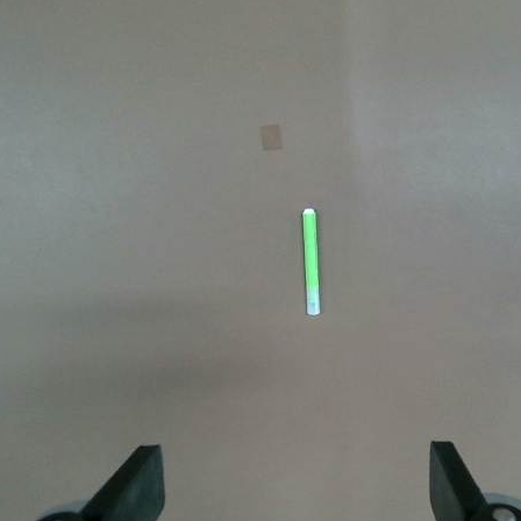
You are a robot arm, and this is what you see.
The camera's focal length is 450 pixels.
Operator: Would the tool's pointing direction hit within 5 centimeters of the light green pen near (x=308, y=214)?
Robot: no
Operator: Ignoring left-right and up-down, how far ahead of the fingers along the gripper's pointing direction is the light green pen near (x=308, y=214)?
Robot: roughly 40.1 centimeters
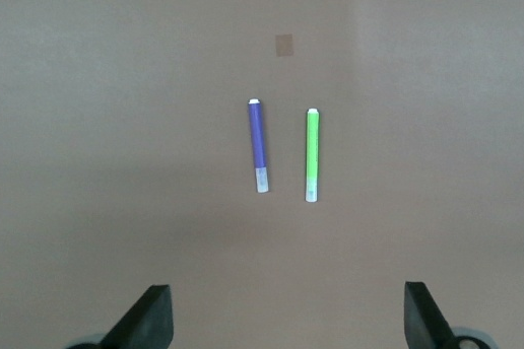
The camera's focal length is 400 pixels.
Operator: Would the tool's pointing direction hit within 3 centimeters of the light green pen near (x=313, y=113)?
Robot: no
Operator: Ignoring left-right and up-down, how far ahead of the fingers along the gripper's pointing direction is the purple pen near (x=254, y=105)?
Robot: roughly 39.4 centimeters
